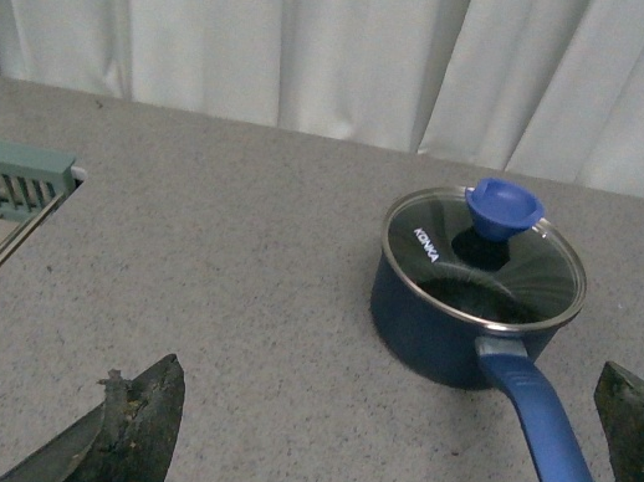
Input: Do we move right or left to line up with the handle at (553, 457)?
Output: right
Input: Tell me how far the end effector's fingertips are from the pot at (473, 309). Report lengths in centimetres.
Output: 25.8cm
